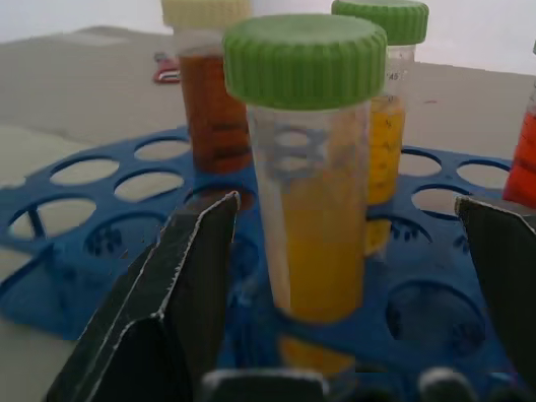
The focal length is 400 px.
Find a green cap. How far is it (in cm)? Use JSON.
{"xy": [294, 62], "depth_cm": 7.7}
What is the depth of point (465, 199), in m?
0.10
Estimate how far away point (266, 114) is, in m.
0.09
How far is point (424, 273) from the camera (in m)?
0.13
